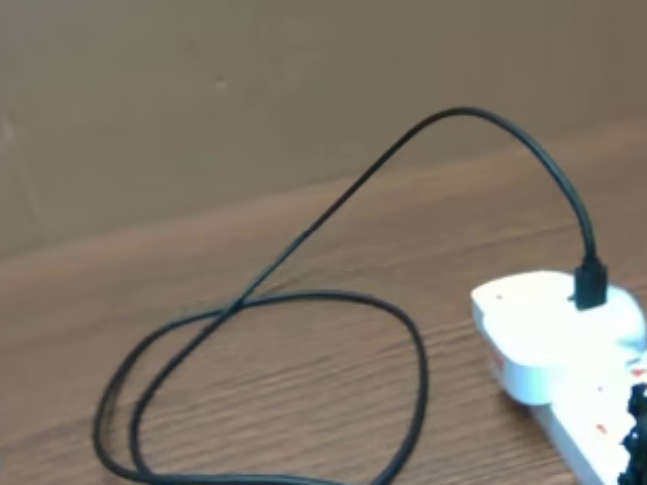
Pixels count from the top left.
the surface at (530, 160) depth (from camera):
603 mm
the surface at (217, 339) camera distance:
449 mm
measured depth of the surface at (38, 213):
617 mm
